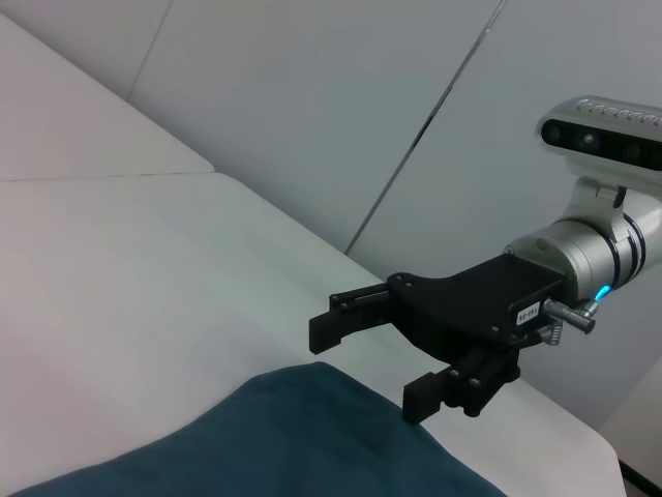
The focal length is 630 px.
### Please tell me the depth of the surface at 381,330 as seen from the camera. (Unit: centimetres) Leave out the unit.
65.0

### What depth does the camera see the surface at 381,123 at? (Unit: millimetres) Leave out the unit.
796

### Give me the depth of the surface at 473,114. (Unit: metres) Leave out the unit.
0.755

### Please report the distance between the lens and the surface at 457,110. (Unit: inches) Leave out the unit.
29.9

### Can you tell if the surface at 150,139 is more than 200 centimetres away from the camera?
Nope

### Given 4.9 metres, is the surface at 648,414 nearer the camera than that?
Yep

